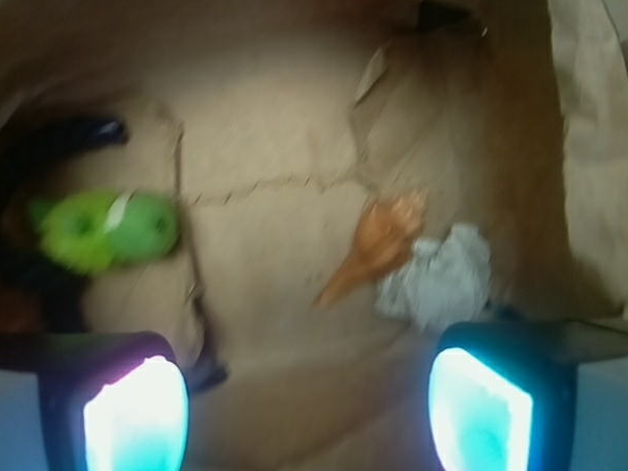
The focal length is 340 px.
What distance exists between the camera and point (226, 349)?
7.32 inches

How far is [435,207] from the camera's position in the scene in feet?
0.64

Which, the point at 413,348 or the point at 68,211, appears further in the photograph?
the point at 413,348

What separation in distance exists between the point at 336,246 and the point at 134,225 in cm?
10.4

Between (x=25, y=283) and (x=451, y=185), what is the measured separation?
0.23 metres

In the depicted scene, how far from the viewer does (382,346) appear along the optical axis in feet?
0.63

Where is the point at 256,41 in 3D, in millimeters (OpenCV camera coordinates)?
(-31, -104, 179)

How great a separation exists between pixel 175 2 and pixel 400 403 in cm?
24.1

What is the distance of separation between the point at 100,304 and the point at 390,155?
7.10 inches

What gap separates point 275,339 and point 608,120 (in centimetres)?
17.0

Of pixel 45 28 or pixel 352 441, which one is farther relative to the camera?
pixel 352 441

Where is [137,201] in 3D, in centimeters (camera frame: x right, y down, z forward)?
(-8.1, -1.6, 15.2)

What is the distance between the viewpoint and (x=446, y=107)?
0.19 m

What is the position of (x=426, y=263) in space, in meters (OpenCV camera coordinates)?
(0.054, 0.013, 0.167)

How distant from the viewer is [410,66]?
7.29 inches

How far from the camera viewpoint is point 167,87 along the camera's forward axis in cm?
18.1

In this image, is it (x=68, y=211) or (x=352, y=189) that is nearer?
(x=68, y=211)

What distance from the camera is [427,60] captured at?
7.29 inches

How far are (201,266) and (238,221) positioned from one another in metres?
0.03

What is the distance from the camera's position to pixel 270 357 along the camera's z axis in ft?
0.61

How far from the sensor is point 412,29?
0.599 feet
